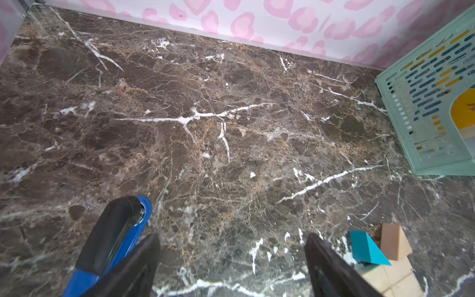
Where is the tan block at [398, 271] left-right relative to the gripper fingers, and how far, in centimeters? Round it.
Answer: Right: 27 cm.
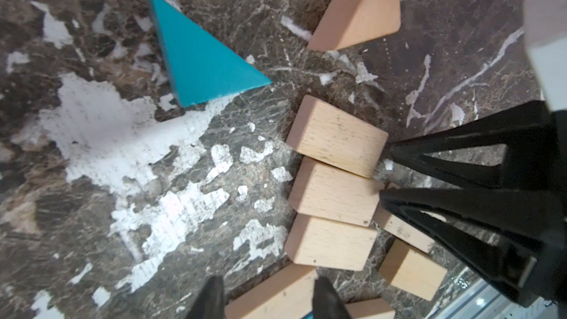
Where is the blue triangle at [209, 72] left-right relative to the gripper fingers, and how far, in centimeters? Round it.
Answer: Left: 2 cm.
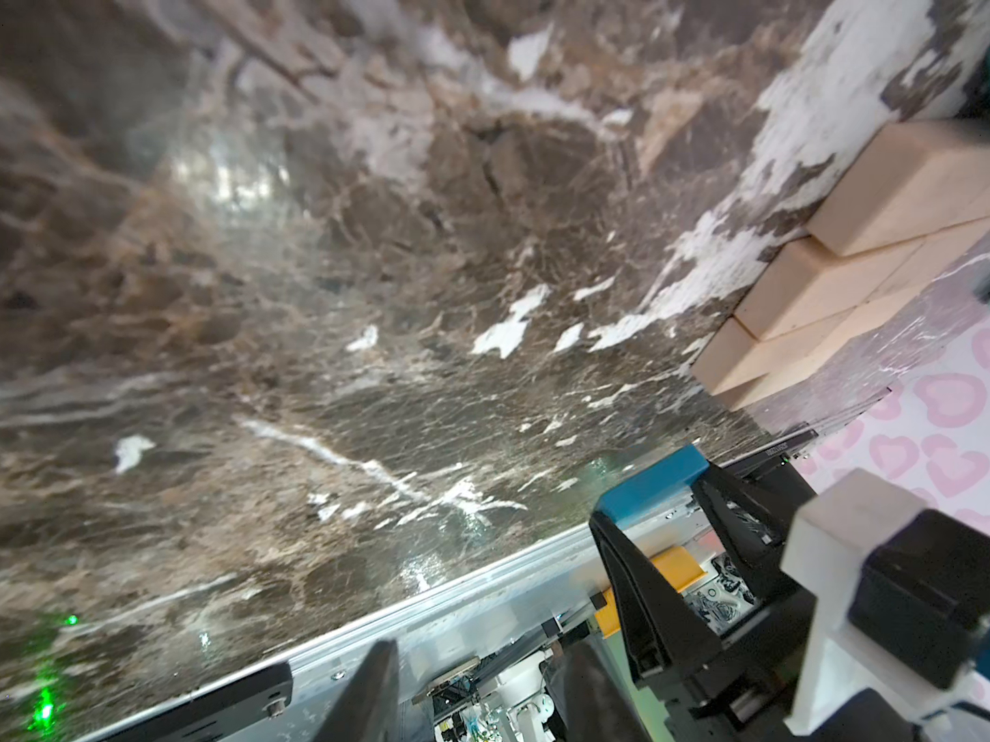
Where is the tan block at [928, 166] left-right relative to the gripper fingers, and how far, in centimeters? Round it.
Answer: Right: 11 cm.
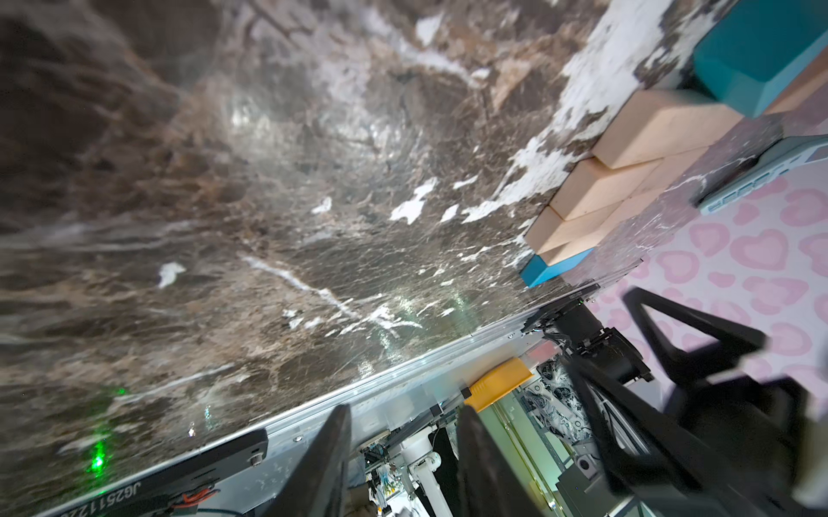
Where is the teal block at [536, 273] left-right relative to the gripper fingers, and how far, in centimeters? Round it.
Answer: Right: 11 cm.
